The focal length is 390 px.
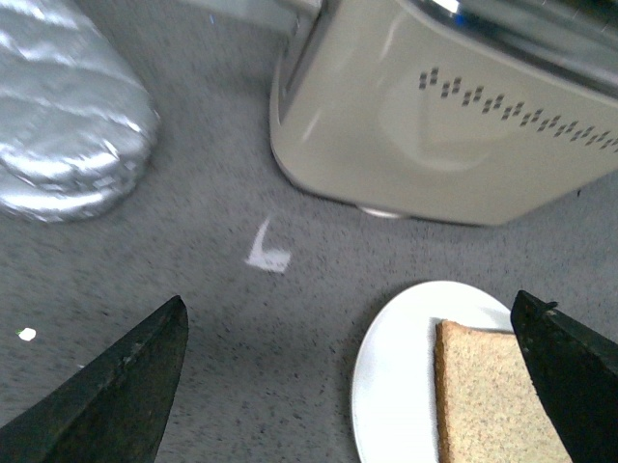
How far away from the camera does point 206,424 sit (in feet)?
0.75

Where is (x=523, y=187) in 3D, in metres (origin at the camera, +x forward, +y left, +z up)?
(0.290, -0.163, 0.038)

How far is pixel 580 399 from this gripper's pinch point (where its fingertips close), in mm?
54

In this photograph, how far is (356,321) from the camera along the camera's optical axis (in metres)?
0.29

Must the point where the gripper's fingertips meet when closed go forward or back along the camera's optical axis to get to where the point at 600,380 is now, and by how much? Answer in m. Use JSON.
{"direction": "back", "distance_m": 0.028}

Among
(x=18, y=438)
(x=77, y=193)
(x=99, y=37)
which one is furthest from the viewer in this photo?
(x=99, y=37)

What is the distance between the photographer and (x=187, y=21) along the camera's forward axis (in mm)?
355

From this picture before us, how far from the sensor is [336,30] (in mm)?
197

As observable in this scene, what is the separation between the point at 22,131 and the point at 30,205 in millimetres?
43

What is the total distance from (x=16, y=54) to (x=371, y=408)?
324 mm

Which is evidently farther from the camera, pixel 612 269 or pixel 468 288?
pixel 612 269

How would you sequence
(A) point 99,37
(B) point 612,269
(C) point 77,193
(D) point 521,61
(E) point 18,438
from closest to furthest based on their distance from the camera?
(E) point 18,438 < (D) point 521,61 < (C) point 77,193 < (A) point 99,37 < (B) point 612,269

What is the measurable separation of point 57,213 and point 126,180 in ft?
0.14

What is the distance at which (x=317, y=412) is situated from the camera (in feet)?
0.84

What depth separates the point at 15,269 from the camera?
225 millimetres

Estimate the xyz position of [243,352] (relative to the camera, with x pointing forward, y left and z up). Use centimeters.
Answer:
(25.4, 4.3, -7.6)

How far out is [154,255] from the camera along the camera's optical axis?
258mm

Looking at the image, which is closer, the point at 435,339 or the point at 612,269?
the point at 435,339

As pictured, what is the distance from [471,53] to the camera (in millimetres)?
180

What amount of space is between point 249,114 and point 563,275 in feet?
1.18

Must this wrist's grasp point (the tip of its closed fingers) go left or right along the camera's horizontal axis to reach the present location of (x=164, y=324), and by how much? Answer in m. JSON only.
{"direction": "left", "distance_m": 0.042}

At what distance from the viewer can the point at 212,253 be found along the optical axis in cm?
27.4

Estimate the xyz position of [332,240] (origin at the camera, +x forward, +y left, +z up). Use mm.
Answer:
(315, -20, -3)

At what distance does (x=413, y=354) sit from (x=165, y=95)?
0.929 ft

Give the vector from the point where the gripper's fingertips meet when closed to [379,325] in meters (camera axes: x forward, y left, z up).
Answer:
(0.181, -0.042, -0.047)

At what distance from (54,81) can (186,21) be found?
0.16 metres

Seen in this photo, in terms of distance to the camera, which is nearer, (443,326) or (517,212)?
(443,326)
